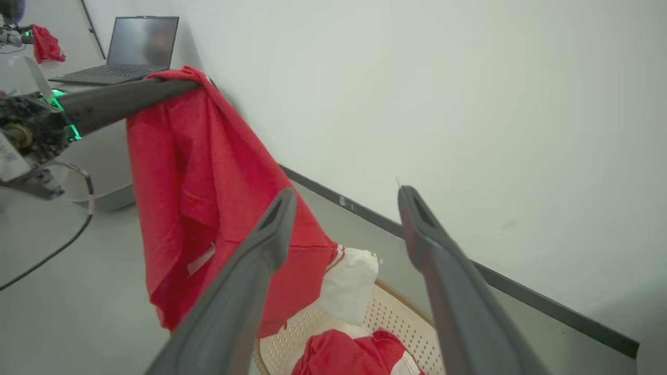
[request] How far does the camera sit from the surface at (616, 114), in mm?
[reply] approx. 320mm
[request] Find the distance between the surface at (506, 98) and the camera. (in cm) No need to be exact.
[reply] approx. 39cm
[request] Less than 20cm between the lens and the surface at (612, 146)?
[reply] no
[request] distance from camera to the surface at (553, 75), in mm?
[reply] approx. 345mm
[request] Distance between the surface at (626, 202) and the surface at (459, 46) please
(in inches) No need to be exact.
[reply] approx. 13in
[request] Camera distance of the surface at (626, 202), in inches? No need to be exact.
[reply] approx. 14in
